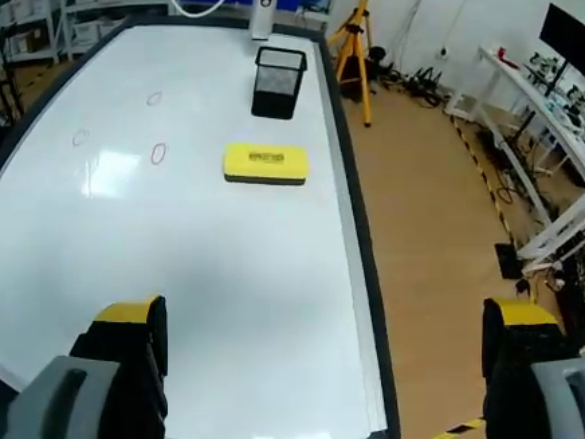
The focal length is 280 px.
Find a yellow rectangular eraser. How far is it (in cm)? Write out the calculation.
Pixel: (247, 163)
Endpoints: (224, 161), (307, 167)
Span in the image = √((307 − 224)² + (167 − 161)²) = 83 px
Real span ≈ 10.7 cm
Depth = focal length × real span / span in the image = 280 × 10.7 / 83 = 36.1 cm
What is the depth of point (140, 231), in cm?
27.0
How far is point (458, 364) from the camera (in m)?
0.957
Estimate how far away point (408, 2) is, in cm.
213.0
